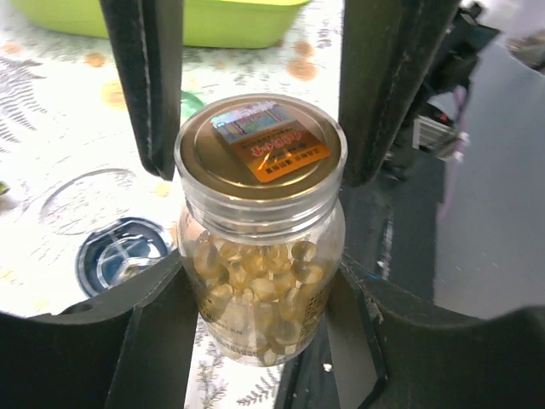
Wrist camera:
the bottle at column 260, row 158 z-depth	7.2 cm
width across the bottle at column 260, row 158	4.8 cm
